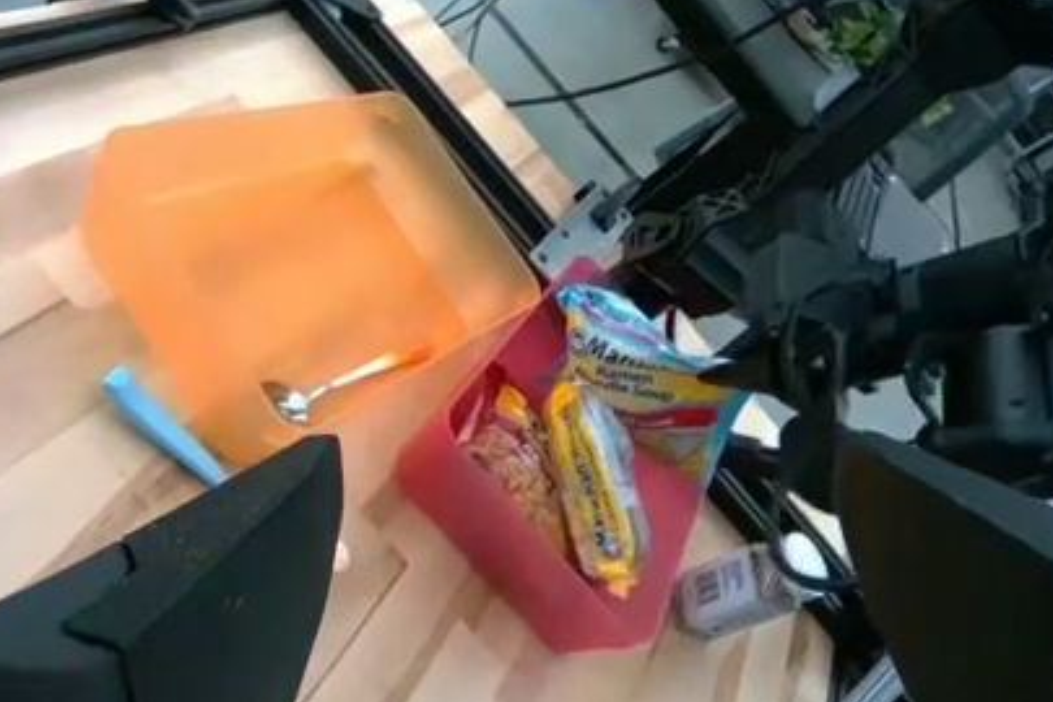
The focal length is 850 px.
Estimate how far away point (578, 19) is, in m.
3.196
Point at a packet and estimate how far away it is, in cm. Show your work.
Position in the image: (679, 412)
Opposite edges: (567, 329), (727, 435)
Span in the image = sqrt((727 - 567)**2 + (435 - 329)**2) = 192 px
Real span ~ 13.6 cm
Distance = focal length * real span / span in the image = 850 * 13.6 / 192 = 60.2 cm
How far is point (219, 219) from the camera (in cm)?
52.7
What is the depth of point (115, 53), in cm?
53.7
